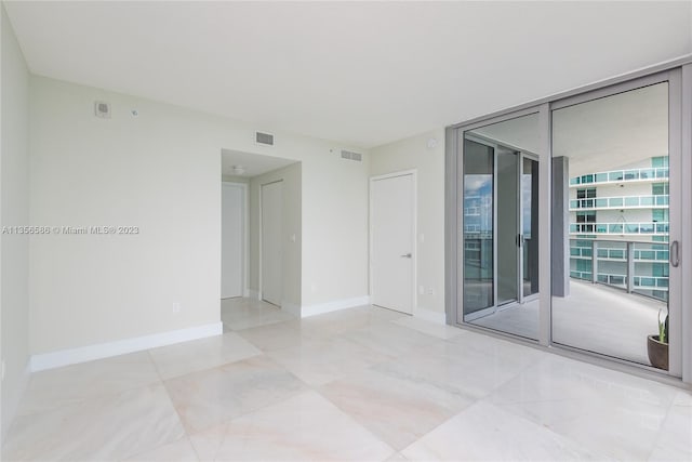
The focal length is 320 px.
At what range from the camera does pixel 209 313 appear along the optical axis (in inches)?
155

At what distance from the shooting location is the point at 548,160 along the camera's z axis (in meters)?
3.42

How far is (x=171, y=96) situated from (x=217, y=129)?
65 centimetres

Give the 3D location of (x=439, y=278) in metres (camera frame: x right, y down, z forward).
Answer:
(1.32, 0.67, 4.50)

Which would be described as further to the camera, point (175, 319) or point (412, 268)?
point (412, 268)

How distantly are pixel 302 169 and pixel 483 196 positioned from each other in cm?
274

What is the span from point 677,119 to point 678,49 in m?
0.55

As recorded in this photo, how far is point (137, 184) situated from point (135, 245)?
0.66 metres

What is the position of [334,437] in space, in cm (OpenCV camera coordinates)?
(-7, 129, 200)

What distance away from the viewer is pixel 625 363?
2.98 metres

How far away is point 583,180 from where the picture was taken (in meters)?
3.99

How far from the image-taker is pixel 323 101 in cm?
356

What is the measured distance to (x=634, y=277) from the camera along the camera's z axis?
11.9 ft

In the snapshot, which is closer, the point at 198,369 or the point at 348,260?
the point at 198,369

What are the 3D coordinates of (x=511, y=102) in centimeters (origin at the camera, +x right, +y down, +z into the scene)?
(185, -143, 356)

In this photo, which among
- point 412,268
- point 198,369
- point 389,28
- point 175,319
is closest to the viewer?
point 389,28

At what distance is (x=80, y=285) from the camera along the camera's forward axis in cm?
315

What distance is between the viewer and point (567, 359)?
127 inches

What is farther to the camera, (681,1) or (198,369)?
(198,369)

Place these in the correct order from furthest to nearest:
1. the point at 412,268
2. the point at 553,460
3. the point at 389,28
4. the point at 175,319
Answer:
the point at 412,268
the point at 175,319
the point at 389,28
the point at 553,460

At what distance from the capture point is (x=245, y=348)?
3514 millimetres

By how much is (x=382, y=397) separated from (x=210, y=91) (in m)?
3.32

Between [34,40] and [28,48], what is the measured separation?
172 millimetres
